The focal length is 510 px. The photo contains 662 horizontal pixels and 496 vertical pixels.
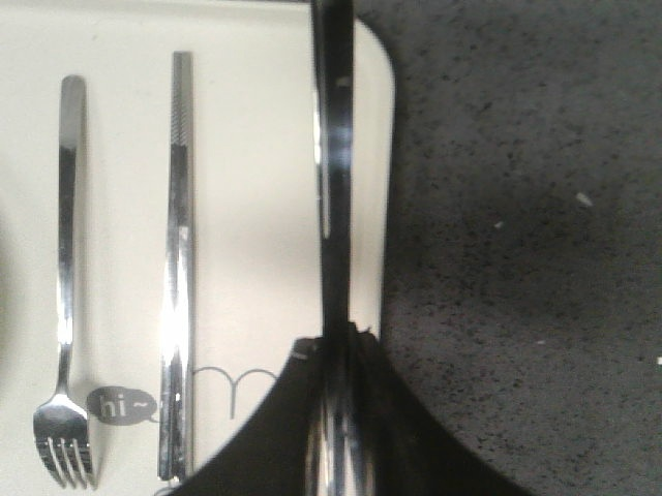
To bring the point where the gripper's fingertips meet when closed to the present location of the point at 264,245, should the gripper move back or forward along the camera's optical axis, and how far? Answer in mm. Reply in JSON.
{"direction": "forward", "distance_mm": 110}

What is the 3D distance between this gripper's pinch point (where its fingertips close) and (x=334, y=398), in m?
0.006

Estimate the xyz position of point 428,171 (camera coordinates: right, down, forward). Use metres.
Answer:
(0.044, -0.029, 0.224)

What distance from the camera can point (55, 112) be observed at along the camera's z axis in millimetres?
224

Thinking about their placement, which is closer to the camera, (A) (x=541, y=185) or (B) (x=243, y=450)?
(B) (x=243, y=450)

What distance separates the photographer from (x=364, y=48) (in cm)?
21.3

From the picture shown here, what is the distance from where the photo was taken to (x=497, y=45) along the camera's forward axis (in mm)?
221

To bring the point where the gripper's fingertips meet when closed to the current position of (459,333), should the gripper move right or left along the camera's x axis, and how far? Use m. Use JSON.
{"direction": "right", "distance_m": 0.056}

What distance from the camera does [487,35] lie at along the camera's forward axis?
0.220 meters

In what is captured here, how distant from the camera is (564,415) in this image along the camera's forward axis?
0.229 m

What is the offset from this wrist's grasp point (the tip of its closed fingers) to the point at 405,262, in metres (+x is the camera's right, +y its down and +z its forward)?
(0.032, -0.020, 0.110)

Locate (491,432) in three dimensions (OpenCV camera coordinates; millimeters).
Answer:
(74, 88, 231)

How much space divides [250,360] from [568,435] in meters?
0.146

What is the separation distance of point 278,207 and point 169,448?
12.1cm

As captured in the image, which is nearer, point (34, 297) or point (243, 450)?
point (243, 450)

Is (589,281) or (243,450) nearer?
(243,450)

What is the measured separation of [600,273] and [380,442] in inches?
7.39

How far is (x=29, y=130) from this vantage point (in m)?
0.225

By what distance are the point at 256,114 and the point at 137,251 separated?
81 mm

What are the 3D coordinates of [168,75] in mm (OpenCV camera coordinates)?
(-69, -69, 222)

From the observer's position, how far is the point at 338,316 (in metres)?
0.119

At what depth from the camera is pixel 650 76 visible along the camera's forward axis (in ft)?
0.721

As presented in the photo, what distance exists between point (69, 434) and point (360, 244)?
149 millimetres

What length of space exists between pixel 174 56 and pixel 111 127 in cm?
4.2

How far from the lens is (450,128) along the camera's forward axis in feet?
0.732
